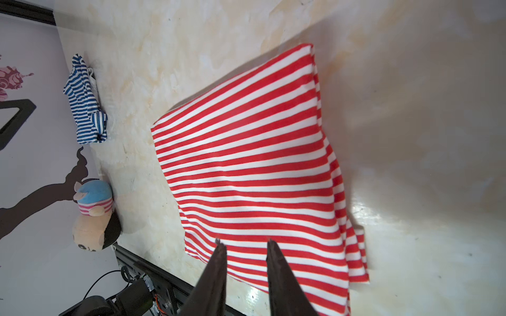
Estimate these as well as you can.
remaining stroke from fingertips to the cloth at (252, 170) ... 6 centimeters.
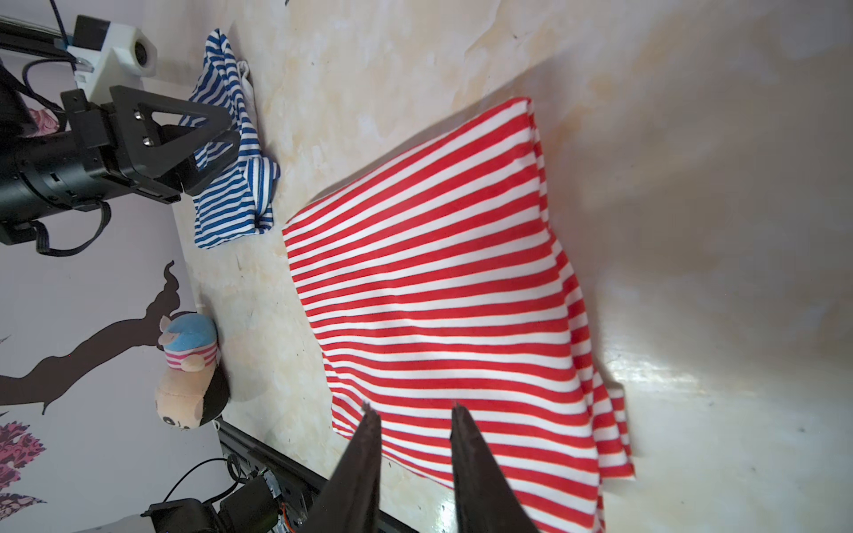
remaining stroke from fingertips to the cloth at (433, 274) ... 8 centimeters.
